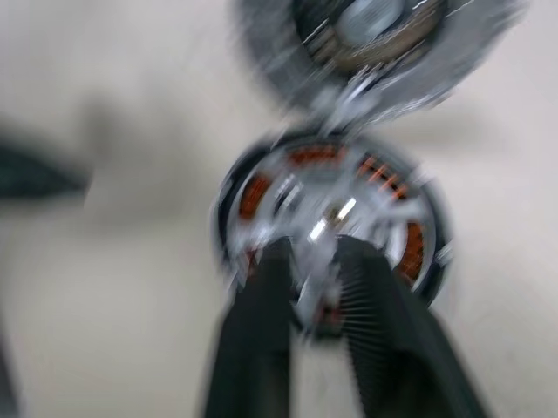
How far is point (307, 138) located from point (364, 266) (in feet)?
0.254

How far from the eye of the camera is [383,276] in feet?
0.242

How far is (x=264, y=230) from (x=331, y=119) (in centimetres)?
5.2

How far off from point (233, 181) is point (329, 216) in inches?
1.63

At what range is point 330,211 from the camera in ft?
0.435

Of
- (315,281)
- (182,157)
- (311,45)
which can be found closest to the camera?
(315,281)

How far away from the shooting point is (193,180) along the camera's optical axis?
17.2 centimetres

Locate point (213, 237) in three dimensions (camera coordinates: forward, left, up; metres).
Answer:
(0.157, 0.028, -0.013)

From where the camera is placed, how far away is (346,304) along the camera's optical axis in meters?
0.082

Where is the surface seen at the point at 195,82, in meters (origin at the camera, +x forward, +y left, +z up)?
(0.200, 0.046, 0.074)

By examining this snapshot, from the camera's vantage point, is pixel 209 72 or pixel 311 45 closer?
pixel 311 45

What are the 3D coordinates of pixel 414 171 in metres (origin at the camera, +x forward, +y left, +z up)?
(0.138, -0.056, 0.015)

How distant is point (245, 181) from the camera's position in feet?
0.464

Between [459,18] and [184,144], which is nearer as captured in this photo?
[459,18]

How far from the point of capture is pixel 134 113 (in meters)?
0.189

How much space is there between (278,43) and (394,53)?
4.4 cm

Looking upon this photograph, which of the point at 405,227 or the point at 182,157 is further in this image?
the point at 182,157

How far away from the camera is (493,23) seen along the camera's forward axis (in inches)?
4.38

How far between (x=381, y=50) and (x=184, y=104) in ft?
0.364

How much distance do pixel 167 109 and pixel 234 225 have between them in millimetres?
93

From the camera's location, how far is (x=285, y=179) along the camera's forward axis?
5.58 inches

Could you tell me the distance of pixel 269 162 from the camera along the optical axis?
143mm

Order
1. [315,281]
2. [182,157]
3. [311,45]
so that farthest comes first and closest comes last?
[182,157], [311,45], [315,281]
